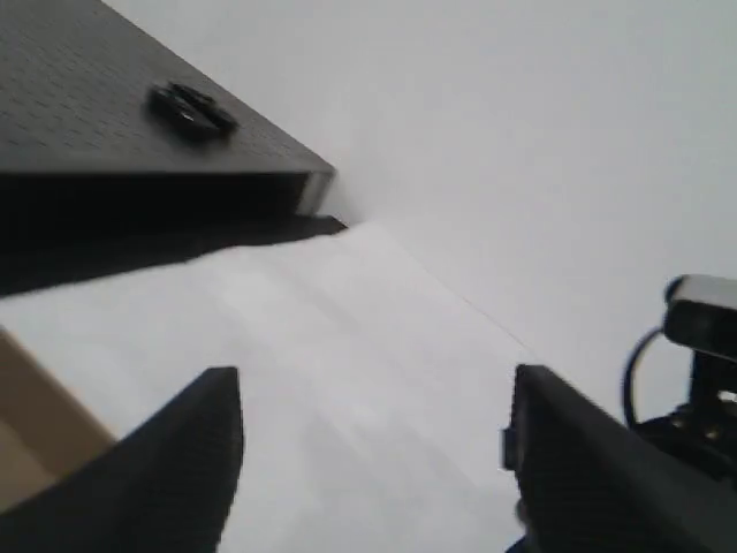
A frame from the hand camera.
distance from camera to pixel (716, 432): 0.228 m
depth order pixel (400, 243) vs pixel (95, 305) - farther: pixel (400, 243)
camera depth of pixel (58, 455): 0.296 m
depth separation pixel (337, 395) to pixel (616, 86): 0.174 m
